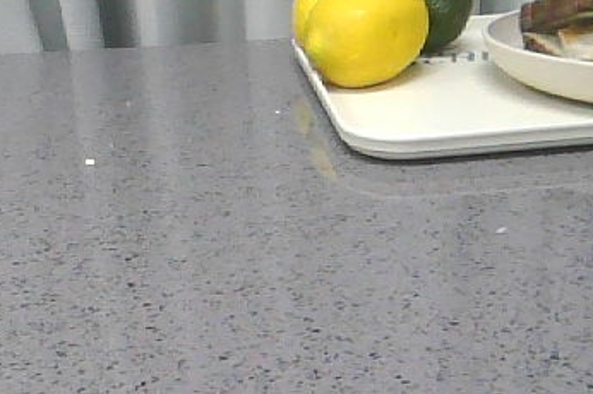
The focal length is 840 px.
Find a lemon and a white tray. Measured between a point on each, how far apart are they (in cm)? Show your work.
Lemon: at (369, 23), depth ≈ 49.2 cm
White tray: at (451, 107), depth ≈ 48.2 cm
Offset across the image ≈ 6.9 cm
Depth offset = 49.2 - 48.2 = 1.0 cm
Straight-line distance = sqrt(offset across the image^2 + depth offset^2) = sqrt(6.9^2 + 1.0^2) = 7.0 cm
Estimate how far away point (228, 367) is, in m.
0.26
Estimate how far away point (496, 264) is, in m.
0.31
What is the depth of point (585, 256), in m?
0.31
